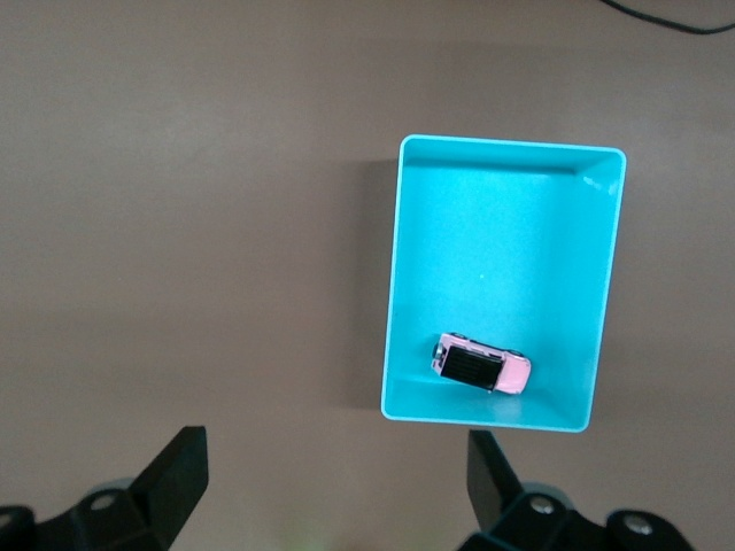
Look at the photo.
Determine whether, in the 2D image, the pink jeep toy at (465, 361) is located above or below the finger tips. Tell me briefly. In the 2D image, the pink jeep toy at (465, 361) is above the finger tips.
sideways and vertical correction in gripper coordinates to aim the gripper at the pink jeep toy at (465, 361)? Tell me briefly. Move 5.2 inches right and 3.4 inches down.
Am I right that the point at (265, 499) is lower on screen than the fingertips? Yes.
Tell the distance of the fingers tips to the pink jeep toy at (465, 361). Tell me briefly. About 15.9 inches from the pink jeep toy at (465, 361).
